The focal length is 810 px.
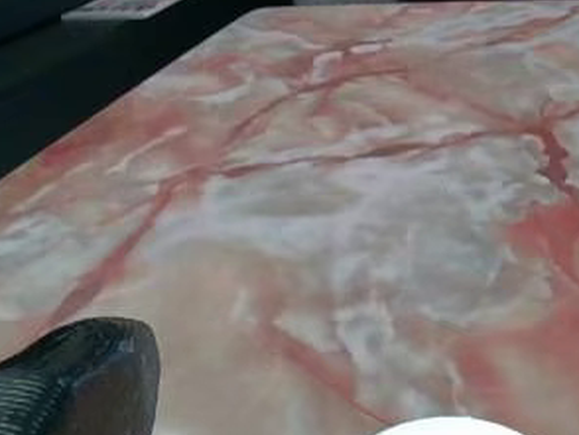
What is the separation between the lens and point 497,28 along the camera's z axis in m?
0.665

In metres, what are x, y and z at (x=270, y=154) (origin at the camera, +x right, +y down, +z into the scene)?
(-0.011, -0.039, 0.510)

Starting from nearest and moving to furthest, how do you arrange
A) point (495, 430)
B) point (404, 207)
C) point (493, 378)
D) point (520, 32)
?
point (495, 430)
point (493, 378)
point (404, 207)
point (520, 32)

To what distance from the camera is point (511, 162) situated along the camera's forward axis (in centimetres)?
44.6

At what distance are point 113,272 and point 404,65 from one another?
308 mm

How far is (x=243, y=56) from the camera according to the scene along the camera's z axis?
70.3 cm

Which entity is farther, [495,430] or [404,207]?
[404,207]

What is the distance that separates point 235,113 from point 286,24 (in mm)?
217

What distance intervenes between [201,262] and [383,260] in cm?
9.2

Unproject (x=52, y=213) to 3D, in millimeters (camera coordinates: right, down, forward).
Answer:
(-139, -2, 485)

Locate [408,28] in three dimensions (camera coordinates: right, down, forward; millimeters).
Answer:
(103, -162, 701)

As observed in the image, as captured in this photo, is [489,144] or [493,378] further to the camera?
[489,144]

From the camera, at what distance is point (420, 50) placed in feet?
2.106

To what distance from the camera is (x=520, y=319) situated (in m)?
0.322

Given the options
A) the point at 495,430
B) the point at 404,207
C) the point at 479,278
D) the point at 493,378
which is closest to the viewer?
the point at 495,430

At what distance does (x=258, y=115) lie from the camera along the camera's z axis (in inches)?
22.54

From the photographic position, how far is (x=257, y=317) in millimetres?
353

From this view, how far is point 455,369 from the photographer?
0.988ft

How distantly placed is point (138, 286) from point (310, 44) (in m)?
0.369

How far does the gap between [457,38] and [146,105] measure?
0.254 m

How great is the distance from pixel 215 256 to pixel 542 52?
33.0cm

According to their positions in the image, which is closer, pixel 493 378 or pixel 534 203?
pixel 493 378

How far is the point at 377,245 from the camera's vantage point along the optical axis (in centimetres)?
39.1
